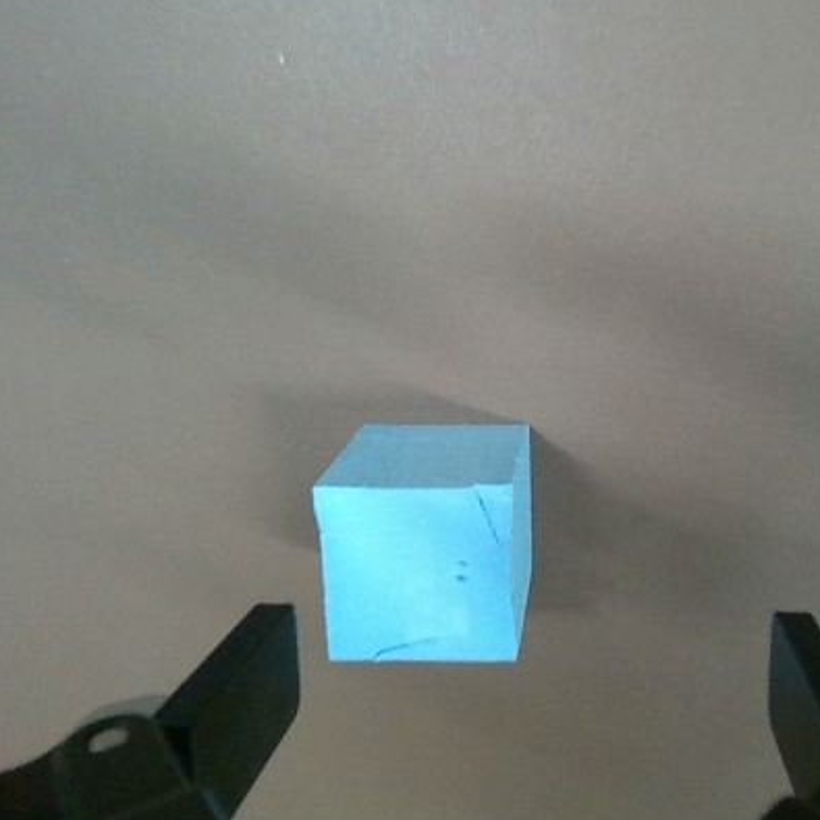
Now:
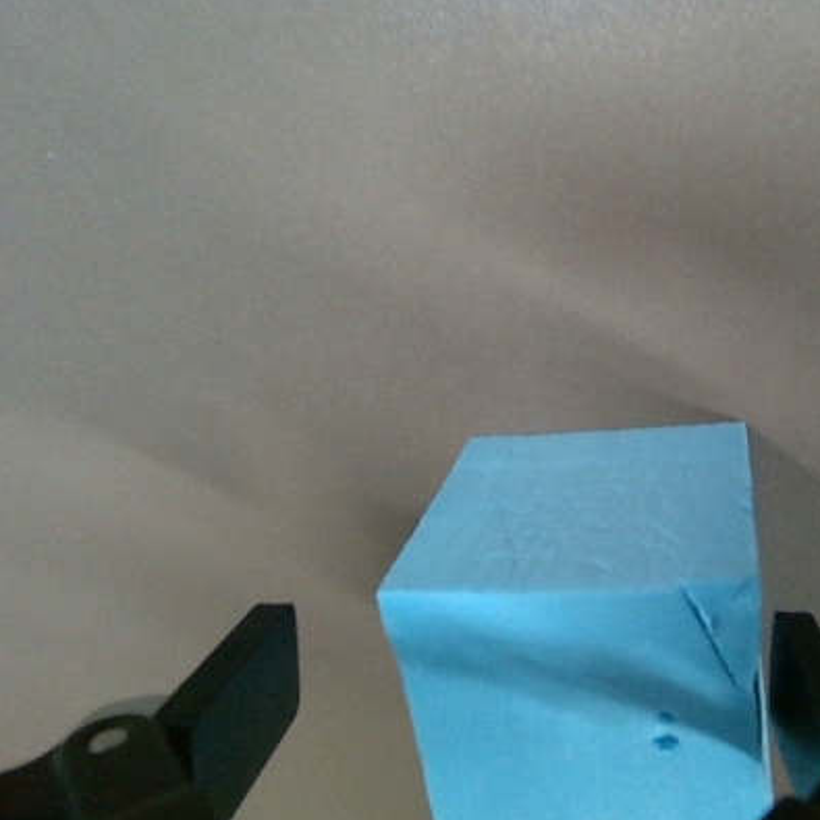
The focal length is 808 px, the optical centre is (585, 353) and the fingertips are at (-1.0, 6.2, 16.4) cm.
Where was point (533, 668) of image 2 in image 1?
[393, 532]
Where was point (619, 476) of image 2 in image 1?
[450, 445]
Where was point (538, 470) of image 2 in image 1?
[404, 440]
